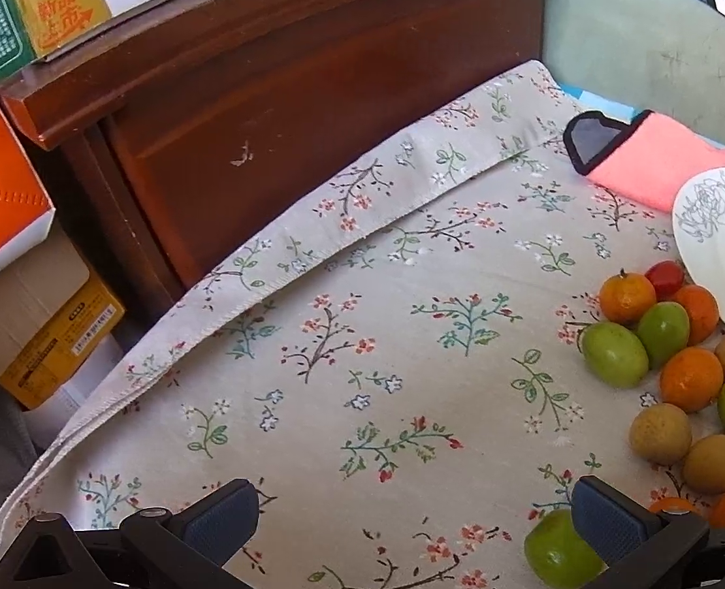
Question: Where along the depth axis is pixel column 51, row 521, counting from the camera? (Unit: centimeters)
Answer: 8.1 centimeters

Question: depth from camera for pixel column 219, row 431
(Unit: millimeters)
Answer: 238 millimeters

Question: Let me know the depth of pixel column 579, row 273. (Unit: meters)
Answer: 0.268 meters

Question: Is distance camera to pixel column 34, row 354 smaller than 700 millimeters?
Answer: Yes

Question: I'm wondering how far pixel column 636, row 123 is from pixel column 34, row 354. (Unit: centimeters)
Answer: 51.8 centimeters

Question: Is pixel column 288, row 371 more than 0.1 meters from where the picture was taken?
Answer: Yes

